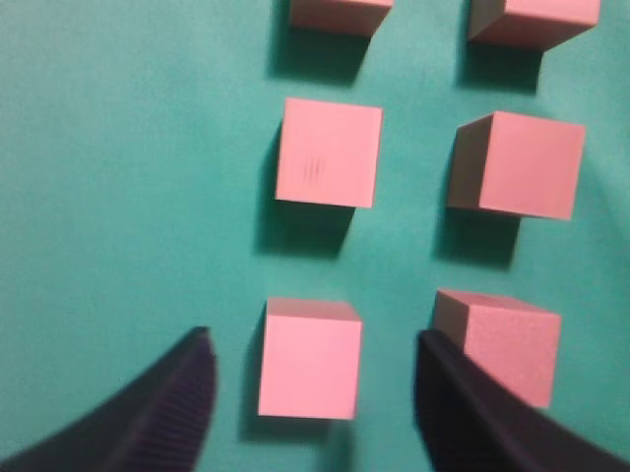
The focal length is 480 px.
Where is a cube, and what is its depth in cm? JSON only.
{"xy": [311, 359], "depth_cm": 14.5}
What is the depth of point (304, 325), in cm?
14.5
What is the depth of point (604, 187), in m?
0.183
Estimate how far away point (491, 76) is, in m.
0.177
